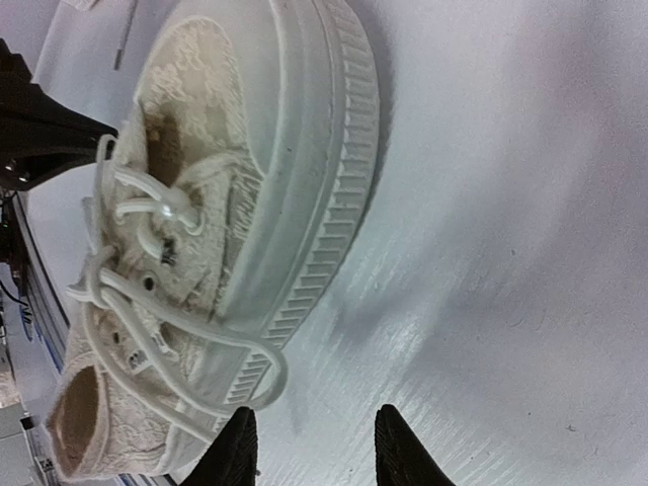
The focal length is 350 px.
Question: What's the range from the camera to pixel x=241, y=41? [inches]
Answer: 3.2 in from the camera.

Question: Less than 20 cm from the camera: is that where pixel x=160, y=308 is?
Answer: yes

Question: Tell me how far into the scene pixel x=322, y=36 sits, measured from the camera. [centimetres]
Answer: Its depth is about 8.4 cm.

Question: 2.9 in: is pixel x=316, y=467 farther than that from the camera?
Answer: yes

